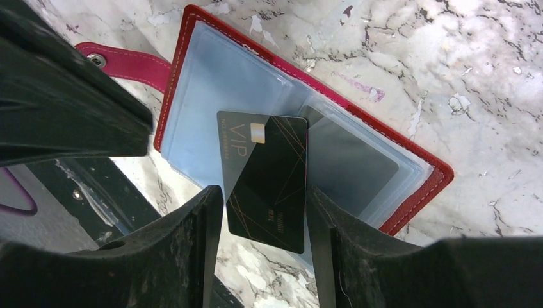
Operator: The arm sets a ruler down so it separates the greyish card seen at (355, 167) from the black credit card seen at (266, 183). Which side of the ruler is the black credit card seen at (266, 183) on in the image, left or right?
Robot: Left
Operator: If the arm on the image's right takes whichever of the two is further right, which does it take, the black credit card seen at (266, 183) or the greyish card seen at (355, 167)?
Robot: The greyish card
